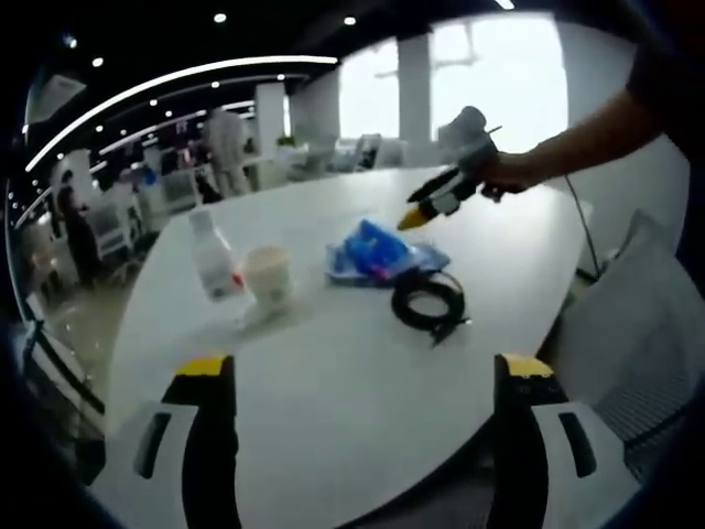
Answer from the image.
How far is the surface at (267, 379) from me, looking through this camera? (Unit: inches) Roughly 9.1 in
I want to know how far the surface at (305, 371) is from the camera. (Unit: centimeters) Roughly 24.4 cm
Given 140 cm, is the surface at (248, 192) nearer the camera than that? No
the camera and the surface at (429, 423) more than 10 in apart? No
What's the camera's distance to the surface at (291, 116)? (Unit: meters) Roughly 5.255 m
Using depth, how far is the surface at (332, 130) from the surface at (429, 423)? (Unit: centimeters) Roughly 519.2 cm
